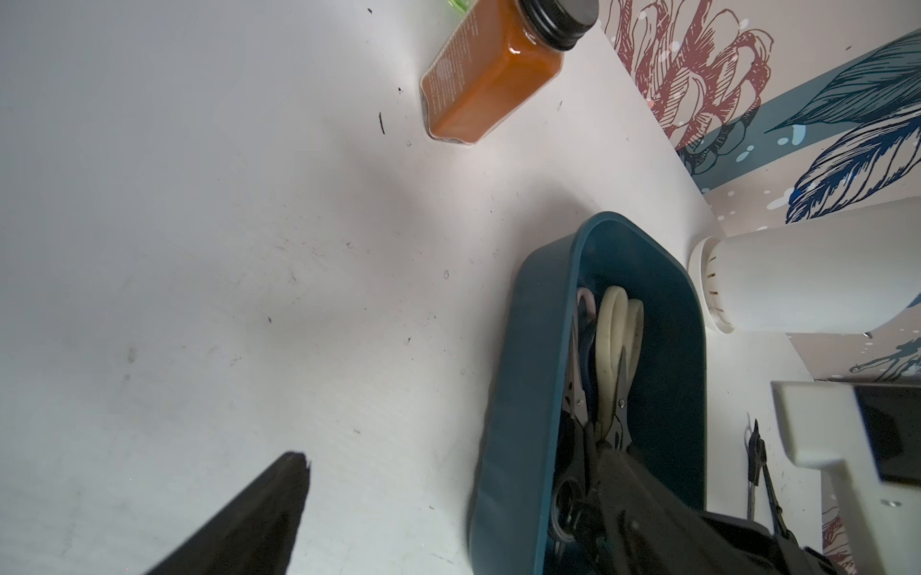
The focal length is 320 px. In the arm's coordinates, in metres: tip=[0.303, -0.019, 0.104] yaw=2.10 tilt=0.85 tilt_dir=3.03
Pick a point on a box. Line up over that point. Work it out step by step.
Box: at (524, 348)
Spot straight below the gripper: (357, 411)
Gap right in the image ≈ 0.091 m
Gap up in the image ≈ 0.030 m
Image right, in the arm's axes = (cos(yaw), sin(yaw)) = (cos(2.10), sin(2.10)) = (-0.505, 0.863)
Image up, in the arm's axes = (-sin(yaw), cos(yaw)) = (-0.863, -0.505)
Move = gap right * image right + gap up * image up = 0.091 * (-0.505, 0.863) + 0.030 * (-0.863, -0.505) = (-0.072, 0.063) m
New position = tip + move = (0.303, -0.019) + (-0.072, 0.063) = (0.231, 0.044) m
Length of the move = sqrt((-0.072)^2 + 0.063^2) = 0.096 m
Lined up before moving (within 0.02 m)? 0.096 >= 0.02, so no
